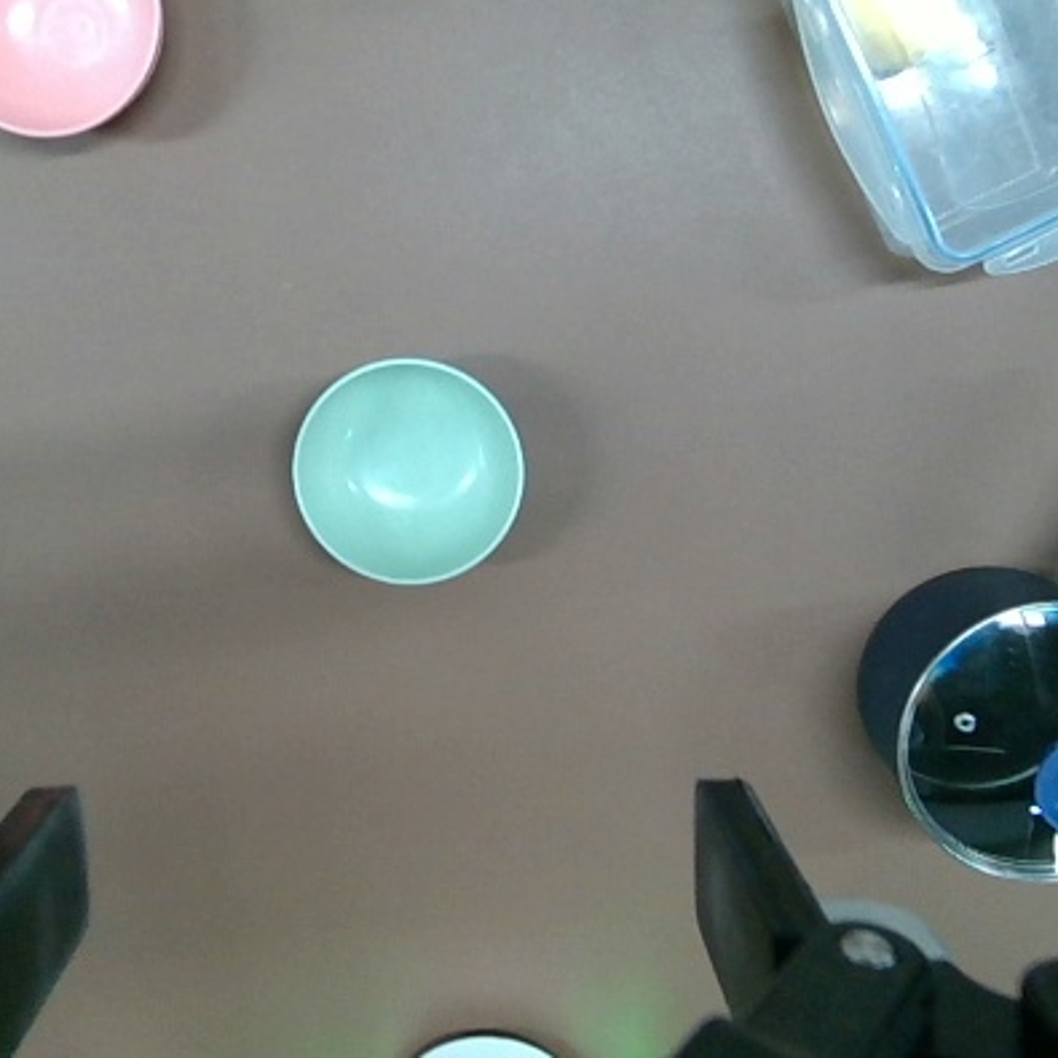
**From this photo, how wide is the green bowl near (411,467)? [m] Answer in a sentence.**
The width of the green bowl near (411,467) is 0.14 m.

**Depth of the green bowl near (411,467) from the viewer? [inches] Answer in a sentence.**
The z-distance from the camera to the green bowl near (411,467) is 26 in.

